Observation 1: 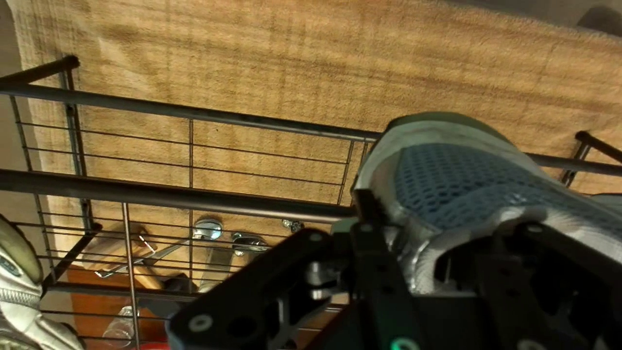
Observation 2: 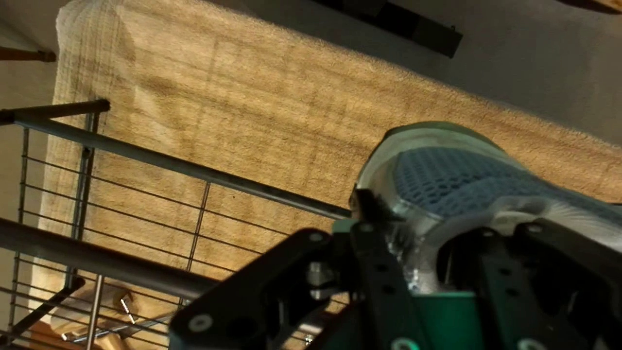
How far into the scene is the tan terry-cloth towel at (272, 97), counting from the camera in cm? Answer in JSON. {"answer_cm": 47.9}
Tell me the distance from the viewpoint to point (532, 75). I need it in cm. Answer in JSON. {"answer_cm": 108.0}
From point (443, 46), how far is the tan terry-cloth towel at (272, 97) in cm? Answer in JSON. {"answer_cm": 81.3}
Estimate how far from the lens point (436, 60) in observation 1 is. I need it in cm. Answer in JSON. {"answer_cm": 50.9}
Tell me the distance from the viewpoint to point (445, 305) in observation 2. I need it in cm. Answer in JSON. {"answer_cm": 9.2}
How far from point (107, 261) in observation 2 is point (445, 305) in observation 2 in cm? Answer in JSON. {"answer_cm": 17.3}
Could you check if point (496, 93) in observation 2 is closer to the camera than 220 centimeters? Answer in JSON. {"answer": true}
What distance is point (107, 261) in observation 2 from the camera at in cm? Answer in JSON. {"answer_cm": 18.9}
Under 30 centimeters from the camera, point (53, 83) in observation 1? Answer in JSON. {"answer": false}
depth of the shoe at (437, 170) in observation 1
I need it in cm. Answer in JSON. {"answer_cm": 14.4}
